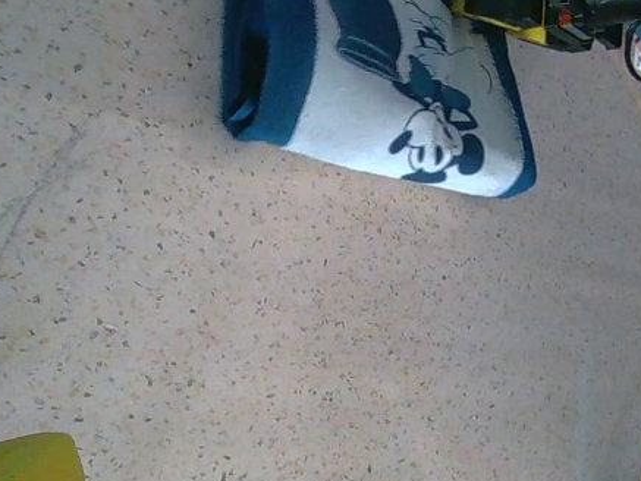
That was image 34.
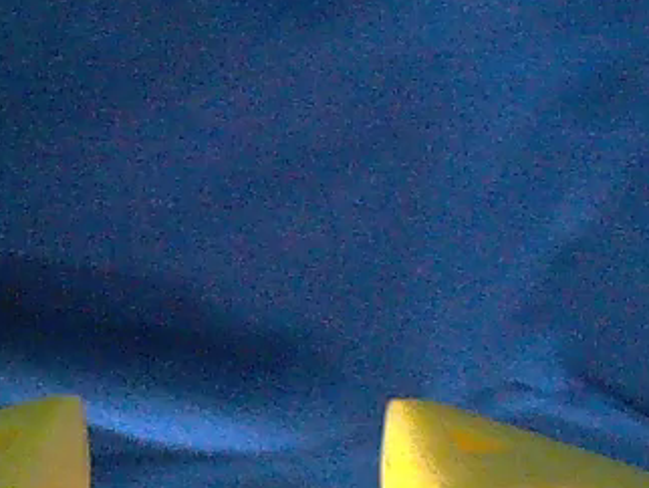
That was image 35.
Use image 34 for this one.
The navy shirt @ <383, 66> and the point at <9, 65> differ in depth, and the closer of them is the point at <9, 65>.
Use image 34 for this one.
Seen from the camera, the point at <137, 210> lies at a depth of 27.2 cm.
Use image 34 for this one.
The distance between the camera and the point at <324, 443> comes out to 32.8 cm.
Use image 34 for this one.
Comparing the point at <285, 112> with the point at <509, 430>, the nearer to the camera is the point at <285, 112>.
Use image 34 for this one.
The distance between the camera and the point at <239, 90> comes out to 28.6 cm.
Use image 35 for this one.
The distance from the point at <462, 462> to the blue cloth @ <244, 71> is 9.0 cm.
